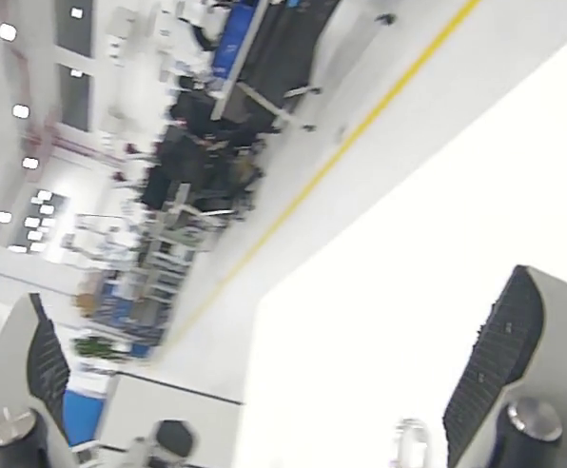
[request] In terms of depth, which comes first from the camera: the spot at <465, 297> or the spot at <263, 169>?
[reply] The spot at <465, 297>.
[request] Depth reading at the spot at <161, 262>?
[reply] 6.07 m.
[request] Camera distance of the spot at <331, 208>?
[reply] 2.87 m.
